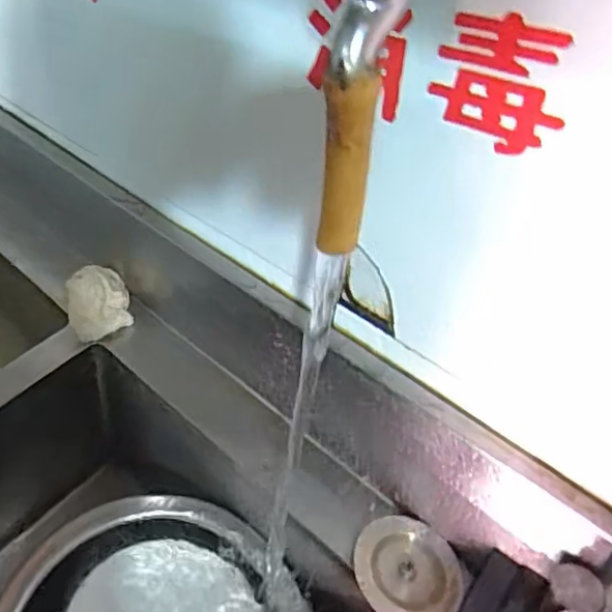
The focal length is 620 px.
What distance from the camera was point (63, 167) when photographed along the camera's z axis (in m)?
0.727

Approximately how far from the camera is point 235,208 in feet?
2.051

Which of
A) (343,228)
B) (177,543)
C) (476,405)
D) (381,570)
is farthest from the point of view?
(177,543)

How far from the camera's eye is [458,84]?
379 millimetres

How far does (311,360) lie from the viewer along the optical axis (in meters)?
0.564

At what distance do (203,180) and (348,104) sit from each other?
404 mm

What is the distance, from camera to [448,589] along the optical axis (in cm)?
57.0

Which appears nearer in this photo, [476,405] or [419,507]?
[476,405]

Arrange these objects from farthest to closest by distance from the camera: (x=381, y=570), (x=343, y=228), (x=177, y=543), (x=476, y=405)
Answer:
(x=177, y=543), (x=381, y=570), (x=476, y=405), (x=343, y=228)

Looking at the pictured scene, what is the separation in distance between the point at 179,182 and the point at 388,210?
0.265 meters

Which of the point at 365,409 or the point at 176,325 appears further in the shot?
the point at 176,325

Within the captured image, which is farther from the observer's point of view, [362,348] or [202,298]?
[202,298]

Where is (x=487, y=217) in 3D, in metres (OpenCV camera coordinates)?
(0.120, -0.063, 0.444)

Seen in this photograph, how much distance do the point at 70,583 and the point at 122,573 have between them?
5.1cm

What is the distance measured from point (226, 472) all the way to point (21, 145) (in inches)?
19.48

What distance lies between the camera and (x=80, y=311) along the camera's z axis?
705mm

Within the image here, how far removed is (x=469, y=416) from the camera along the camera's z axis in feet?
1.710

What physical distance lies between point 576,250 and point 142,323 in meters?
0.472

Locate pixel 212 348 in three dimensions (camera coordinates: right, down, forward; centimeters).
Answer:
(-10.7, 4.4, 69.6)

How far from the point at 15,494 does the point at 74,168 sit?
0.426 metres

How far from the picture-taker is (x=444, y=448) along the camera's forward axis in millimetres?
528

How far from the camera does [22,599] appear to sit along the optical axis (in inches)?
23.78

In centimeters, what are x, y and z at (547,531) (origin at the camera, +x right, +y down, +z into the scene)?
(16.7, 15.6, 51.1)
